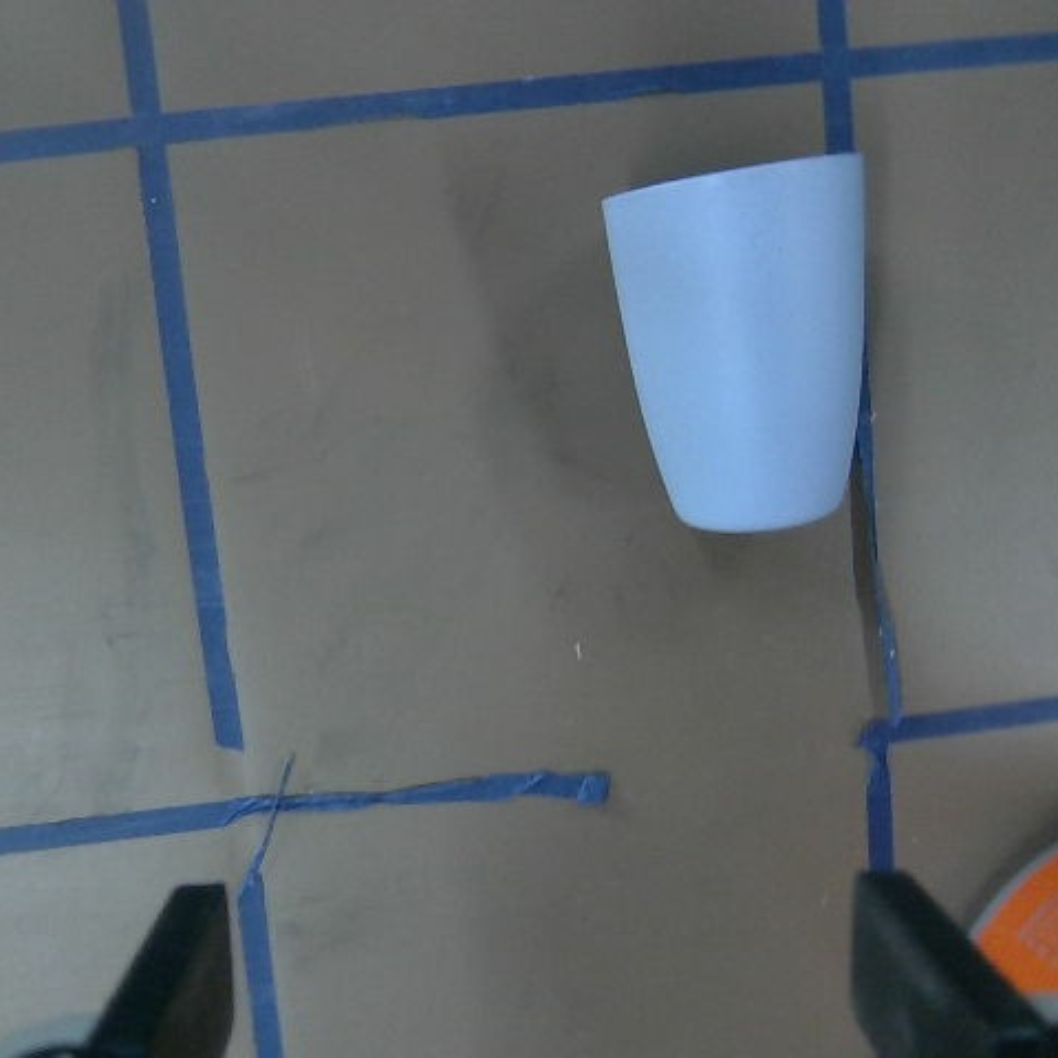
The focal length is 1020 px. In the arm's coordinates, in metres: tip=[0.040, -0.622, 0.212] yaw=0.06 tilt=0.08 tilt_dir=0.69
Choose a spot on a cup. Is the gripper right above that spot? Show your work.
Cup: at (741, 263)
Spot straight below the gripper: (457, 661)
Offset right in the picture ≈ 0.078 m
Offset up in the picture ≈ 0.125 m
Picture right, in the arm's axes = (cos(yaw), sin(yaw)) = (cos(0.06), sin(0.06)) = (0.998, 0.060)
Picture up, in the arm's axes = (-sin(yaw), cos(yaw)) = (-0.060, 0.998)
Move = offset right * picture right + offset up * picture up = 0.078 * (0.998, 0.060) + 0.125 * (-0.060, 0.998) = (0.070, 0.129) m
Goal = tip + move = (0.040, -0.622) + (0.070, 0.129) = (0.110, -0.493) m
Length of the move = sqrt(0.070^2 + 0.129^2) = 0.147 m
Lined up (within 0.02 m)? 0.147 >= 0.02, so no
